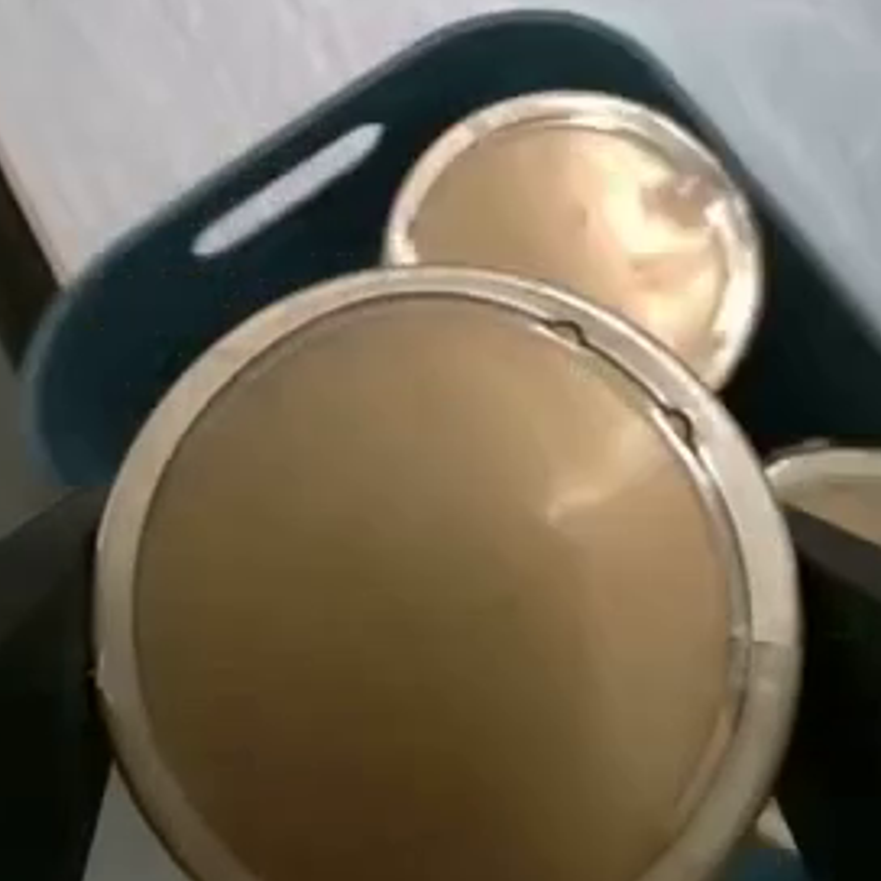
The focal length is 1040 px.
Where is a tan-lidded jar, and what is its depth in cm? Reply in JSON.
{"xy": [451, 597], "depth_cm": 8.5}
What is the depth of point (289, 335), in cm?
9.1
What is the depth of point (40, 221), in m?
0.296
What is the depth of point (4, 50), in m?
0.307
